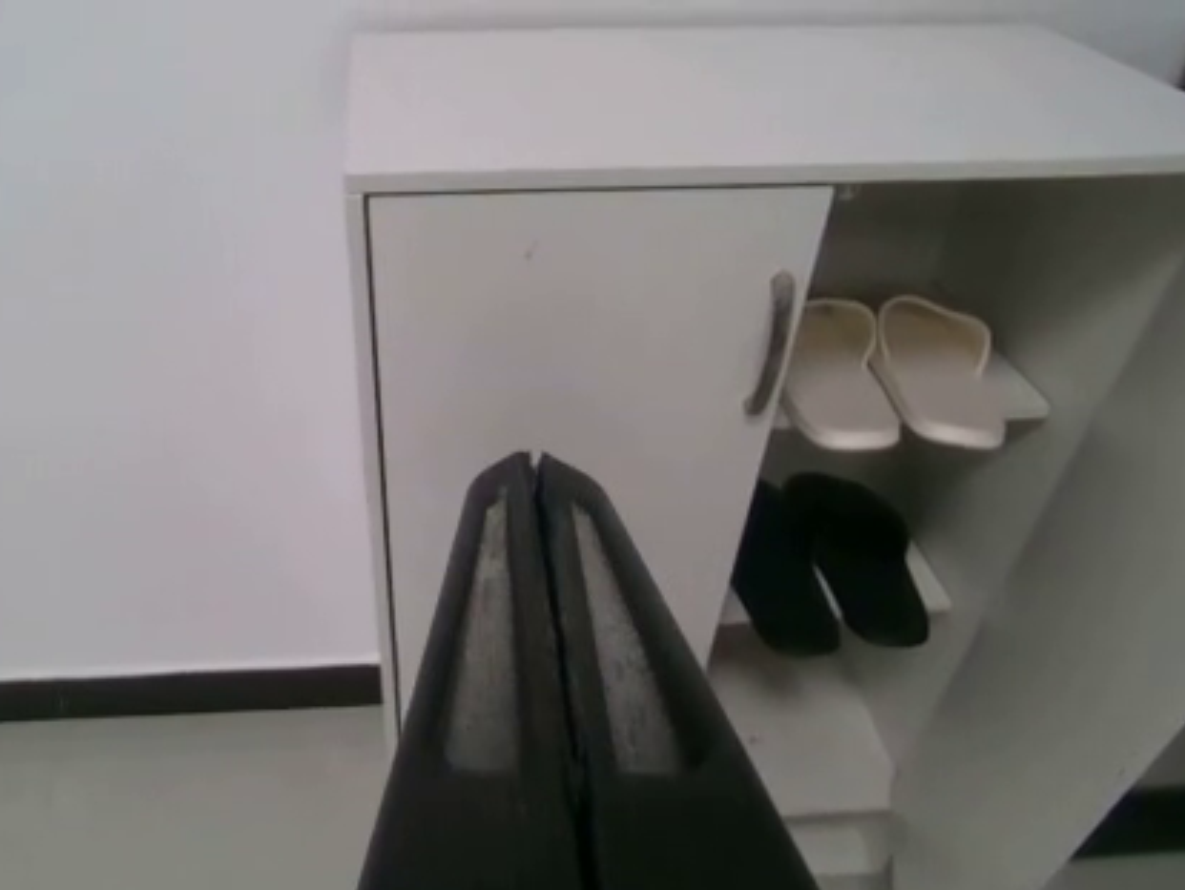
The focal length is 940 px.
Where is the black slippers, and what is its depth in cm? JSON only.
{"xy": [825, 559], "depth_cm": 86.4}
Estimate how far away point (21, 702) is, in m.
1.134
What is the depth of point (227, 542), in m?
1.002
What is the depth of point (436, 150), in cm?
48.6
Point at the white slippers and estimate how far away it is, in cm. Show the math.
Pixel: (905, 364)
Endpoints: (877, 352), (1015, 399)
Size in the image = sqrt((1015 - 877)^2 + (399 - 352)^2) = 146 px
True size ≈ 11.1 cm
Distance from the camera = focal length * true size / size in the image = 940 * 11.1 / 146 = 71.5 cm
